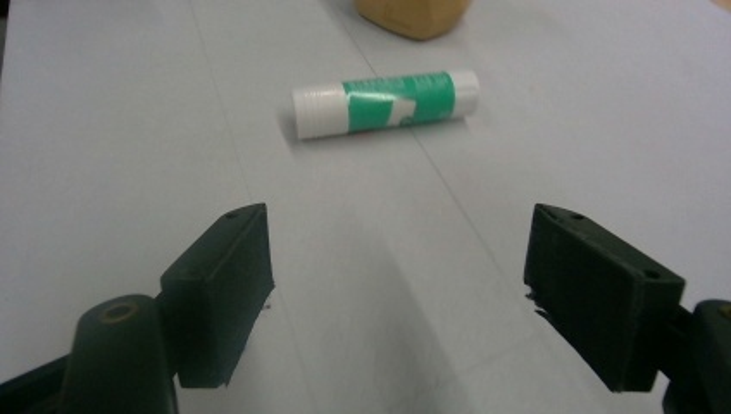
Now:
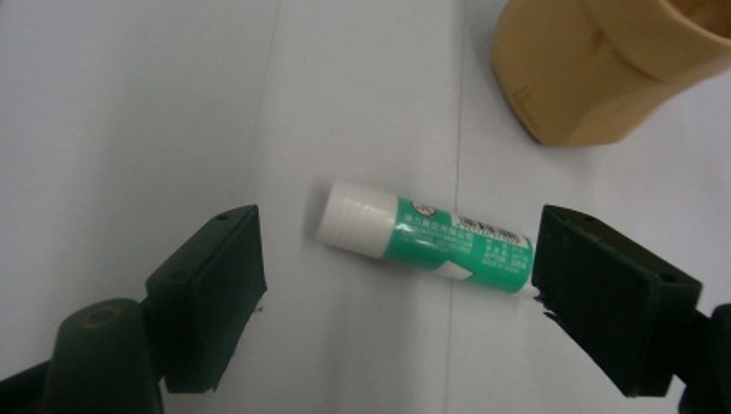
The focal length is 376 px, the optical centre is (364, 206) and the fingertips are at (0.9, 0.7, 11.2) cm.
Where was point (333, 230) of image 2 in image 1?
[307, 123]
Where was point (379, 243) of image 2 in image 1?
[343, 117]
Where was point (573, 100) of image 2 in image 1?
out of view
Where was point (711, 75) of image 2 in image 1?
out of view
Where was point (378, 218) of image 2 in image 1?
[333, 97]
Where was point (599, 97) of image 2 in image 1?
out of view
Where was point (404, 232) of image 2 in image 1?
[354, 96]
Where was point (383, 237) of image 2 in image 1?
[343, 110]
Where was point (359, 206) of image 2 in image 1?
[316, 95]
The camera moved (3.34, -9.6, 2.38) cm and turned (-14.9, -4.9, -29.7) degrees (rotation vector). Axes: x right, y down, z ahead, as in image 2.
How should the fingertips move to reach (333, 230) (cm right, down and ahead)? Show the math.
Match in image 1: (307, 123)
Lens distortion: small
Corrected for the turn = (307, 123) rotated by (14.9, 4.9, 29.7) degrees = (414, 5)
Shift in y = 5 − 230 = -225 px
Pixels from centre = 5 − 206 = -201 px
Depth = (focal length × move down − pixels from centre × move ahead) ÷ shift = (376 × (-9.6) − (-201) × 2.38) ÷ (-225) = (-3609.6 − (-478.38)) ÷ (-225) = -3131.22 ÷ (-225) = 13.9 cm
Right of the camera = (x − centre x) × depth ÷ focal length = (333 − 364) × 13.9 ÷ 376 = -1.1 cm
Down from the camera = (y − centre y) × depth ÷ focal length = (230 − 206) × 13.9 ÷ 376 = 0.9 cm
From the fingertips = (right, down, depth) − fingertips = (-1.1, 0.9, 13.9) − (0.9, 0.7, 11.2) = (-2.0, 0.2, 2.7) cm
Between the fingers? no
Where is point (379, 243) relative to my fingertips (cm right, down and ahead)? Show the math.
Match in image 1: (343, 117)
Lens distortion: small
Corrected for the turn = (343, 117) rotated by (14.9, 4.9, 29.7) degrees = (452, 18)
Shift in y = 18 − 243 = -225 px
Pixels from centre = 18 − 206 = -188 px
Depth = (focal length × move down − pixels from centre × move ahead) ÷ shift = (376 × (-9.6) − (-188) × 2.38) ÷ (-225) = (-3609.6 − (-447.44)) ÷ (-225) = -3162.16 ÷ (-225) = 14.1 cm
Right of the camera = (x − centre x) × depth ÷ focal length = (379 − 364) × 14.1 ÷ 376 = 0.6 cm
Down from the camera = (y − centre y) × depth ÷ focal length = (243 − 206) × 14.1 ÷ 376 = 1.4 cm
From the fingertips = (right, down, depth) − fingertips = (0.6, 1.4, 14.1) − (0.9, 0.7, 11.2) = (-0.3, 0.7, 2.9) cm
Between the fingers? no
